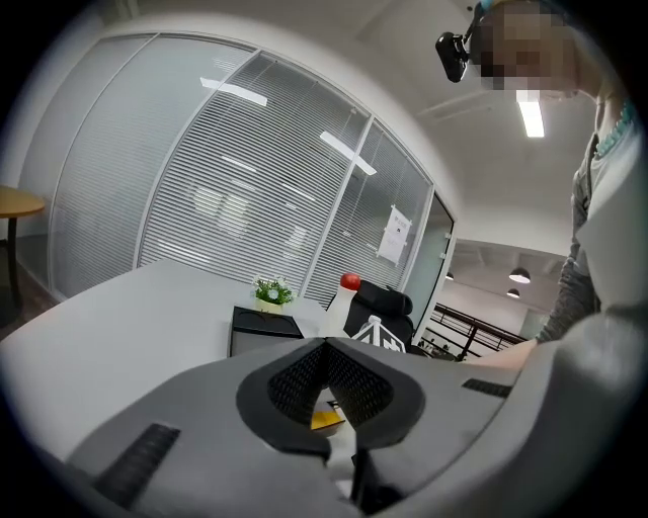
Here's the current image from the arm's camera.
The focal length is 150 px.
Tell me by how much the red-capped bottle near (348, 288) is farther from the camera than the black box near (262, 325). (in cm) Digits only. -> 18.1
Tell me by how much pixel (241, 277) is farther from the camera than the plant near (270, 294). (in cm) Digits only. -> 35.1
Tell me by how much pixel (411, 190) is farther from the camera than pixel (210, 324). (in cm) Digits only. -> 104.2
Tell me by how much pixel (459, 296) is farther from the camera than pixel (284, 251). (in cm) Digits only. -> 274.4
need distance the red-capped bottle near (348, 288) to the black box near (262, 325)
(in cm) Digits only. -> 33.4
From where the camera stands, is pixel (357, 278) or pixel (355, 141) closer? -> pixel (357, 278)
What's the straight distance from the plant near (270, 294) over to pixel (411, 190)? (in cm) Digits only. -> 168.1
